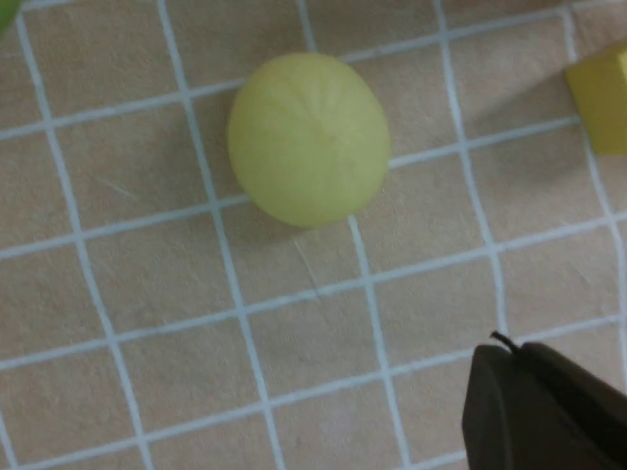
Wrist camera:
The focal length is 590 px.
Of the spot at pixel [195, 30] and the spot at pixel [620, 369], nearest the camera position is the spot at pixel [195, 30].
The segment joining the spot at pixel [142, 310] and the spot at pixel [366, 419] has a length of 0.10 m.
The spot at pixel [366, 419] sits 0.23 m from the camera.
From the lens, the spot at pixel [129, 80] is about 0.21 m away.
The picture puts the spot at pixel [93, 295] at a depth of 0.21 m.
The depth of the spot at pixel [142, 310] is 0.21 m.
